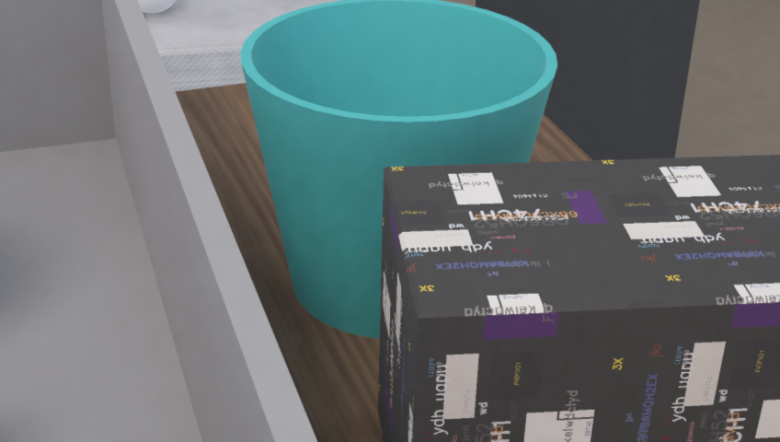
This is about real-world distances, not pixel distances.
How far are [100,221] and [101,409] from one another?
0.10m

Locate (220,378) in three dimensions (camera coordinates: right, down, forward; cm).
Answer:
(-3.6, 3.3, 25.9)

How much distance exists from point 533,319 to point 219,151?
23.8cm

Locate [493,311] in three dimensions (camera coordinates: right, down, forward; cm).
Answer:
(2.0, 1.8, 23.9)

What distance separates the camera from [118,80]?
0.41m

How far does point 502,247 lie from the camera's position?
25.9 cm

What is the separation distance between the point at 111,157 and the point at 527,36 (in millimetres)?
167

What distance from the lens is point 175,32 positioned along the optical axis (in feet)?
4.38

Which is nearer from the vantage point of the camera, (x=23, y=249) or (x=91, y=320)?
(x=91, y=320)

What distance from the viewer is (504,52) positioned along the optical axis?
368 mm

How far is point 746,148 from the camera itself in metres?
2.44

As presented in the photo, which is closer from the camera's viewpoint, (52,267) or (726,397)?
(726,397)

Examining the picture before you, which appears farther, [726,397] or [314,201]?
[314,201]

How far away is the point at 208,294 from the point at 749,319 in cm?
11.2

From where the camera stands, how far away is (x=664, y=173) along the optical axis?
0.948 feet

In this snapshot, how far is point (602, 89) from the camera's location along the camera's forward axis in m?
2.00

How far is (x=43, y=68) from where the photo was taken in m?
0.43
